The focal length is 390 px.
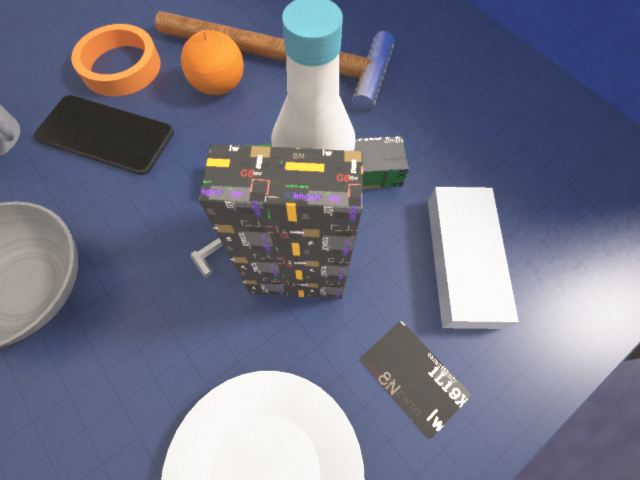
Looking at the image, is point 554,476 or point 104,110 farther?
point 554,476

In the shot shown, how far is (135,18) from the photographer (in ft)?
1.735

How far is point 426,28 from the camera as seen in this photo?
1.729 ft

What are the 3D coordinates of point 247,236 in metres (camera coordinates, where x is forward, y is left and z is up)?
(0.249, 0.046, 0.002)

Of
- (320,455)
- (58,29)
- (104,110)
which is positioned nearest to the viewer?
(320,455)

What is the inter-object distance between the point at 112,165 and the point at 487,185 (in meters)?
0.411

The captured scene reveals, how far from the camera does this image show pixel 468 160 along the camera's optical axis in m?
0.439

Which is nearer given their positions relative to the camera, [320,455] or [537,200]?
[320,455]

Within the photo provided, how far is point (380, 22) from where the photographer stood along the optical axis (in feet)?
1.741

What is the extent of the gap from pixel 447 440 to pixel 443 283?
0.432ft

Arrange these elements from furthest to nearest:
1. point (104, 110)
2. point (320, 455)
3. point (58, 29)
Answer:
point (58, 29), point (104, 110), point (320, 455)

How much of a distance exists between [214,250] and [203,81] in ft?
0.635

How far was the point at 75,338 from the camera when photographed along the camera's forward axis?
0.355 m

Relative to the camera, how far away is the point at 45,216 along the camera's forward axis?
366mm

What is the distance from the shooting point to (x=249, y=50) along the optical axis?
489 mm

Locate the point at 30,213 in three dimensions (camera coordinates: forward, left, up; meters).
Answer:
(0.368, 0.273, 0.025)

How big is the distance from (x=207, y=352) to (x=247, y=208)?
19.1 centimetres

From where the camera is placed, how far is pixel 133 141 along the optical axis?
0.435 metres

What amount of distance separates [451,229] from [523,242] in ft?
0.291

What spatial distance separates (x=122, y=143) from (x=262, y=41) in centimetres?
20.7

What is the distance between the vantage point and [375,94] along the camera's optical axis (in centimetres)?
45.1

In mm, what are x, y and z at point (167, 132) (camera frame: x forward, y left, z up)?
(441, 172, 121)
